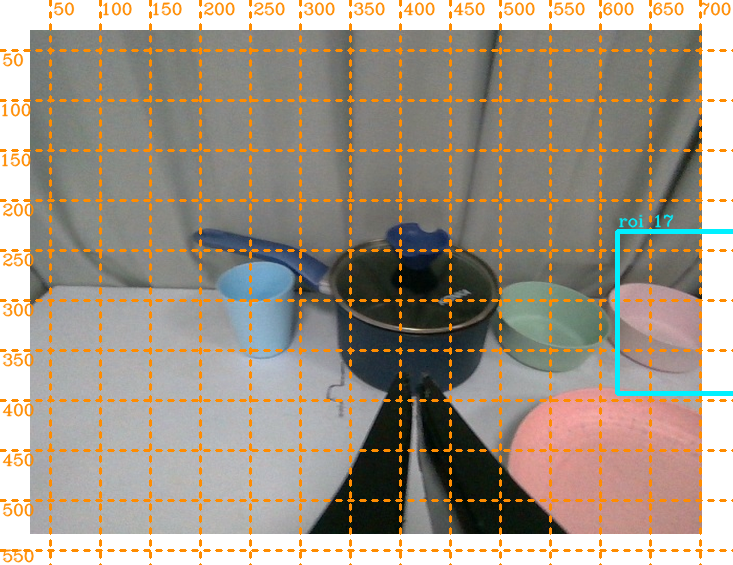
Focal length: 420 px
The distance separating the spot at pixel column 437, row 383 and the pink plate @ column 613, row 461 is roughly 16.0 cm.
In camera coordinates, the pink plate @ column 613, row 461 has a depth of 35.1 cm.
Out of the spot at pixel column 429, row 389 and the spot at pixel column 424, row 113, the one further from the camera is the spot at pixel column 424, row 113.
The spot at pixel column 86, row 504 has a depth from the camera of 32.5 cm.
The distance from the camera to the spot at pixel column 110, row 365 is 44.8 cm.
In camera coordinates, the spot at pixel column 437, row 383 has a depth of 40.9 cm.
